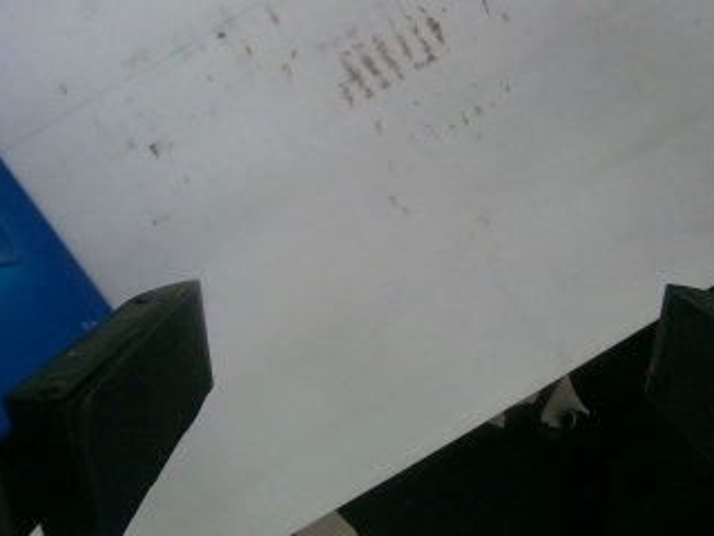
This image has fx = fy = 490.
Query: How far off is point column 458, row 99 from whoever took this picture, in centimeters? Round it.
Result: 30 cm
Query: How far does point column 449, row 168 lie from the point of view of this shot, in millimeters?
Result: 301 mm
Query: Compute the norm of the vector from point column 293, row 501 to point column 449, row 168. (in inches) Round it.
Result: 9 in
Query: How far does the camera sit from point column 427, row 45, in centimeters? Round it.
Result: 29 cm
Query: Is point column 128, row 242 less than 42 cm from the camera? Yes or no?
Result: yes
